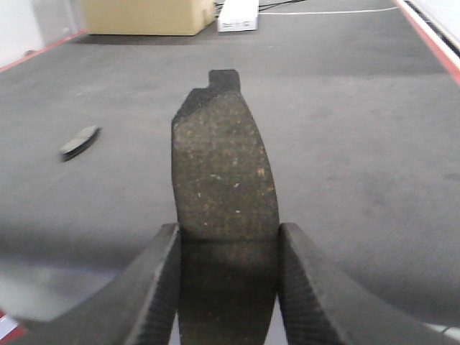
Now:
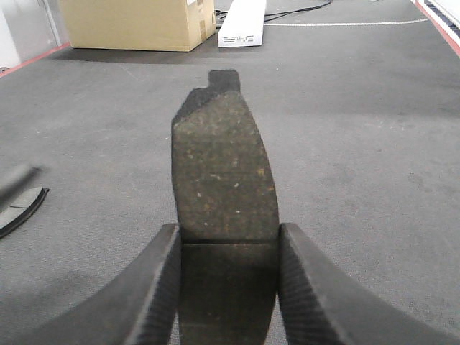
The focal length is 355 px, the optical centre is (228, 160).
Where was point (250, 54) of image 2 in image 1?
[247, 36]
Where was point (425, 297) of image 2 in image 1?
[375, 172]
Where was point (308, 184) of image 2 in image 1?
[298, 118]
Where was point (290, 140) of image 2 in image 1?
[283, 93]
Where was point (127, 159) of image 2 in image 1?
[157, 108]
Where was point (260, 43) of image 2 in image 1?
[255, 28]
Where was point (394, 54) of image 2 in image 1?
[367, 34]
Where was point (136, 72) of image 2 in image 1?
[151, 52]
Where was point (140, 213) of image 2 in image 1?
hidden
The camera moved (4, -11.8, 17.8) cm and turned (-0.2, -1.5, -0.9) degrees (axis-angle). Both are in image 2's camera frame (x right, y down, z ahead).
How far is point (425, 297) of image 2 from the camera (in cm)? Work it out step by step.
Same point in image 1: (375, 172)
Lens distortion: small
Corrected for the turn = (375, 172) rotated by (0.2, 1.5, 0.9) degrees = (386, 173)
Parallax in y = 173 − 297 = -124 px
Pixels from centre = 173 − 160 = 13 px
Depth = (focal length × move down − pixels from centre × move ahead) ÷ parallax = (355 × (-11.8) − 13 × 17.8) ÷ (-124) = (-4189 − 231.4) ÷ (-124) = -4420.4 ÷ (-124) = 35.6 cm
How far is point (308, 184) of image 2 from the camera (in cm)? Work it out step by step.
Same point in image 1: (298, 118)
Lens distortion: small
Corrected for the turn = (298, 118) rotated by (0.2, 1.5, 0.9) degrees = (308, 118)
Parallax in y = 118 − 184 = -66 px
Pixels from centre = 118 − 160 = -42 px
Depth = (focal length × move down − pixels from centre × move ahead) ÷ parallax = (355 × (-11.8) − (-42) × 17.8) ÷ (-66) = (-4189 − (-747.6)) ÷ (-66) = -3441.4 ÷ (-66) = 52.1 cm
